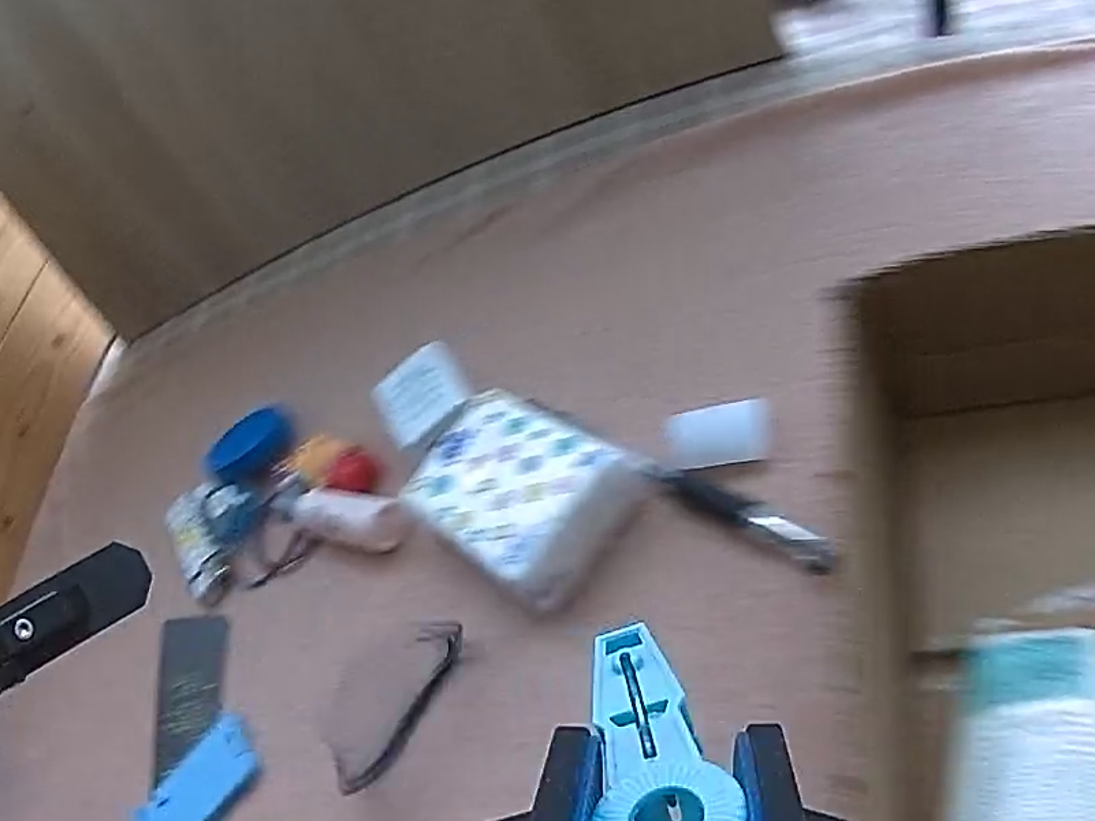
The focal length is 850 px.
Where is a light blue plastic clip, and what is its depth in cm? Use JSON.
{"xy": [671, 810], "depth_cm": 10.4}
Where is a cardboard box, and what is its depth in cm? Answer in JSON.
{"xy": [1082, 446], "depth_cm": 22.2}
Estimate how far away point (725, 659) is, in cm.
24.4
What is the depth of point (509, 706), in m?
0.27
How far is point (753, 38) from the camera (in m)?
0.38
